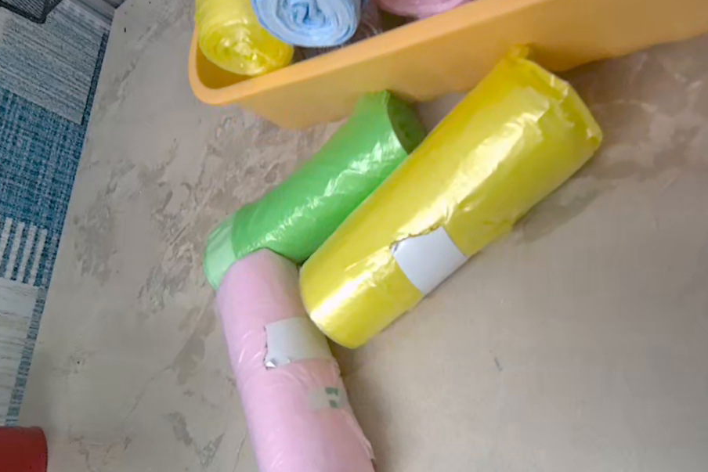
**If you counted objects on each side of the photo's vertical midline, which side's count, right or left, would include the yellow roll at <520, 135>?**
Right

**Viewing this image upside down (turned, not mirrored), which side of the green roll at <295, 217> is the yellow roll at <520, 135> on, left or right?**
Left

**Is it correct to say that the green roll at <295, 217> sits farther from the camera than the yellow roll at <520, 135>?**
Yes

